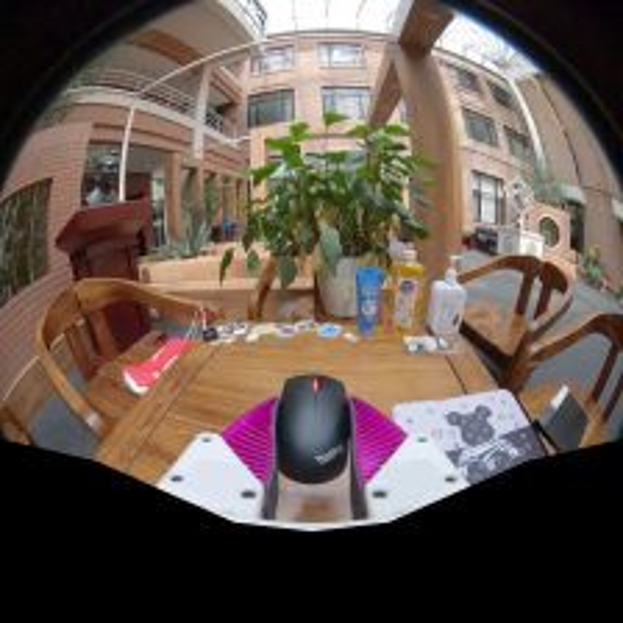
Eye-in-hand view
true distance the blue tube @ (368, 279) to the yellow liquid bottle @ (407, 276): 4 inches
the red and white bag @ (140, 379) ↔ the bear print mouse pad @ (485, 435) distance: 33 inches
